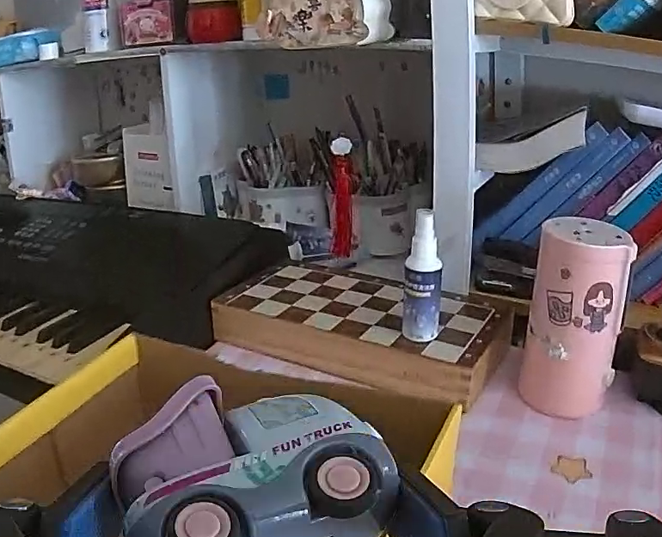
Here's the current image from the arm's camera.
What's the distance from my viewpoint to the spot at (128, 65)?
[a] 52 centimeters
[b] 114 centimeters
b

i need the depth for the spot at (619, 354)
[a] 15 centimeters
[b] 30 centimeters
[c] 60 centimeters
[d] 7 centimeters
c

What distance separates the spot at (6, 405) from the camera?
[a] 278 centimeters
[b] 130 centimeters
b

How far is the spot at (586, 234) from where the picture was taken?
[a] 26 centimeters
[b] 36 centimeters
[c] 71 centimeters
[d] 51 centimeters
d

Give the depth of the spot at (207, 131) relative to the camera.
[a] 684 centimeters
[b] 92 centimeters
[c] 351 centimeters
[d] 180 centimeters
b

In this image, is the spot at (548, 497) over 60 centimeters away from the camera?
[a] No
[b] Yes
a

